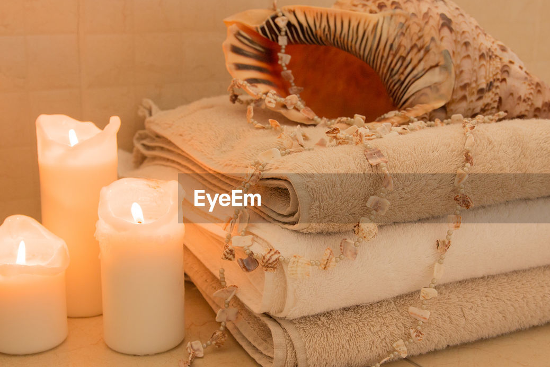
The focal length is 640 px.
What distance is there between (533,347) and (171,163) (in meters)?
0.47

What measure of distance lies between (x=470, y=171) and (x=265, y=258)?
8.9 inches

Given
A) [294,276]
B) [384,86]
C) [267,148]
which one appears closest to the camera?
[294,276]

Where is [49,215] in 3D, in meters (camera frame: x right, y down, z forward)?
(-0.24, 0.03, 0.68)

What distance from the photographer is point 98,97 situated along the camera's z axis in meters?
0.86

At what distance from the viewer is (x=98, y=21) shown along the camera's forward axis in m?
0.83

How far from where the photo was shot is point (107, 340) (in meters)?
0.63

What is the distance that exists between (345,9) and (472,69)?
170mm

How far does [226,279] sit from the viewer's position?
2.10 feet

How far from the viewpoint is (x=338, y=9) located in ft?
2.36

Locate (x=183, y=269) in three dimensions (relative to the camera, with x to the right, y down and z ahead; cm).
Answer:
(-9, 9, 63)

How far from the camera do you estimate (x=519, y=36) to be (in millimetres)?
1158

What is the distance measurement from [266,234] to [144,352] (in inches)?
7.0

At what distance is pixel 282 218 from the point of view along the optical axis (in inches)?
22.4

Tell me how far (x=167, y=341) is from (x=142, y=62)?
417 mm

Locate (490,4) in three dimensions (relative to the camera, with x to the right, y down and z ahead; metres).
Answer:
(0.38, -0.31, 1.11)

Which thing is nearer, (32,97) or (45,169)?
(45,169)

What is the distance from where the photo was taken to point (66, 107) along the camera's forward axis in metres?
0.84

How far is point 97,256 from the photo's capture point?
2.25 ft

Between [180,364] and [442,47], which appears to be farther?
[442,47]

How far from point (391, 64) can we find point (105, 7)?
1.23 feet

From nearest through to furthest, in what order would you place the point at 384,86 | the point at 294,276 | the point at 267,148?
1. the point at 294,276
2. the point at 267,148
3. the point at 384,86

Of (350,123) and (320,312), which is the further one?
(350,123)
